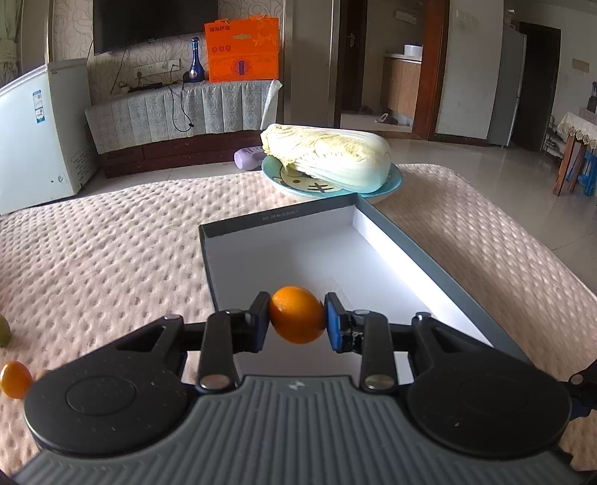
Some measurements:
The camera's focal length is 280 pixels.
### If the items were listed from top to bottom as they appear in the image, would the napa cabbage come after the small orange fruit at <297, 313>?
No

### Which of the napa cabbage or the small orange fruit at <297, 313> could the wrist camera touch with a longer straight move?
The napa cabbage

